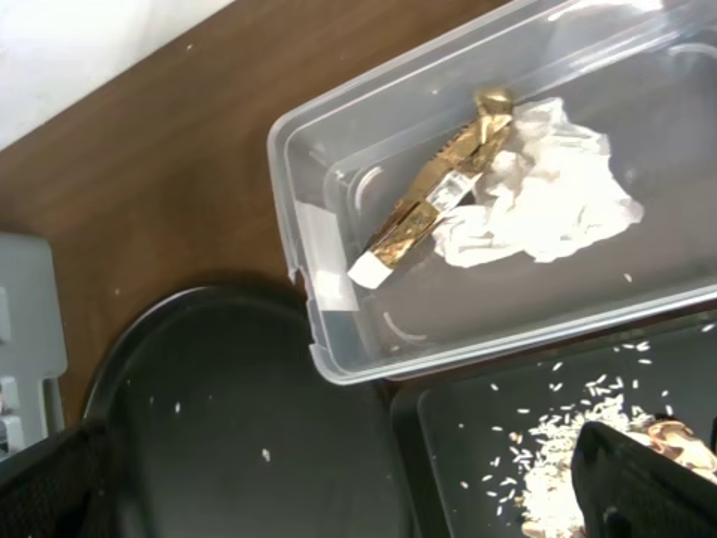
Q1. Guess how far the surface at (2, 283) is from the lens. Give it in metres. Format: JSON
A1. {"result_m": 0.495}

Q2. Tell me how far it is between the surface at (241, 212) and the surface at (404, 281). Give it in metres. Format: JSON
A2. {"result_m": 0.179}

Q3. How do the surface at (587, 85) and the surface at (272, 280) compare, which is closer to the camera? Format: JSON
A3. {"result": "surface at (587, 85)"}

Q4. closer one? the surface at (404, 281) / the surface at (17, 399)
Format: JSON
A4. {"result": "surface at (404, 281)"}

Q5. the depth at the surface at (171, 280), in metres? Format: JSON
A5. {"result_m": 0.488}

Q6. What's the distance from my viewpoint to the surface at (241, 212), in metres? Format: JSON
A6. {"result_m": 0.464}

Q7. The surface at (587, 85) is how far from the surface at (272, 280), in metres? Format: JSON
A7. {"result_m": 0.296}

